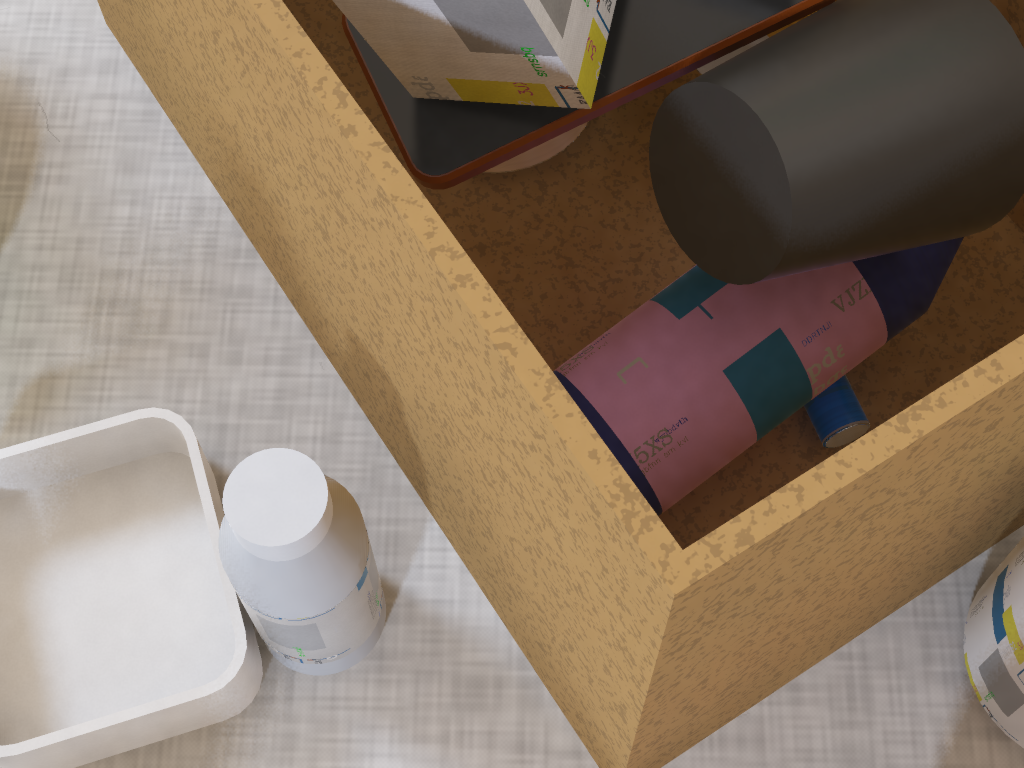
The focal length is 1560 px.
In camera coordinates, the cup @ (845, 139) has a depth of forty-two centimetres.
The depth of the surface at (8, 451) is fifty-four centimetres.
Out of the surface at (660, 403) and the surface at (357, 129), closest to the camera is the surface at (357, 129).
